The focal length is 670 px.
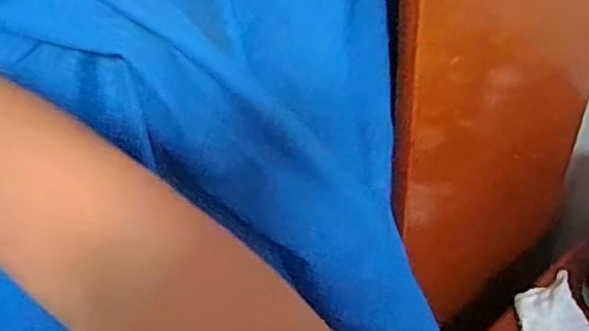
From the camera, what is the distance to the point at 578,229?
3.172 feet

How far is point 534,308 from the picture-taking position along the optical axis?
870mm

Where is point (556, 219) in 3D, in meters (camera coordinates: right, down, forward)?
(0.399, 0.083, 0.985)

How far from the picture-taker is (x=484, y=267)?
103.3 centimetres

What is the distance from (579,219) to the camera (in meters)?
0.966

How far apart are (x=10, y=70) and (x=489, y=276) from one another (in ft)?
2.547

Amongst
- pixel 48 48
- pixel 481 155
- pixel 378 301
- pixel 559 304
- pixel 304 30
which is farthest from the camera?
pixel 481 155

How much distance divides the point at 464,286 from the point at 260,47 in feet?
2.097

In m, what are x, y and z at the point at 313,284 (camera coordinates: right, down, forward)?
(0.019, 0.113, 0.643)

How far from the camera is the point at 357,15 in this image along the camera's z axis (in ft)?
1.868

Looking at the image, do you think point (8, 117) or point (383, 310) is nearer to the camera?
point (8, 117)

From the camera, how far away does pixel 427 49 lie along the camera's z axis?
106.5 centimetres

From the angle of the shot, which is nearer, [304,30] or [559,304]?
[304,30]

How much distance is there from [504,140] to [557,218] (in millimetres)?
143

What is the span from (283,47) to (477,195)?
1.889 feet

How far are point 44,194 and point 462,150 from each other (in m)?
0.816

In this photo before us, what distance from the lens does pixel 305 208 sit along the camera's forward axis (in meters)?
0.612

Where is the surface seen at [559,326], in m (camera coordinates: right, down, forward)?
(0.348, 0.211, 0.852)

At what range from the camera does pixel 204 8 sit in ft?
1.747

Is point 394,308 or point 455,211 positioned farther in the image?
point 455,211

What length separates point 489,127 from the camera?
0.999m

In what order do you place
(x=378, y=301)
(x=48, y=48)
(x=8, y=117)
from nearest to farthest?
1. (x=8, y=117)
2. (x=48, y=48)
3. (x=378, y=301)

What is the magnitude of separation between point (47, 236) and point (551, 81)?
77.4 centimetres
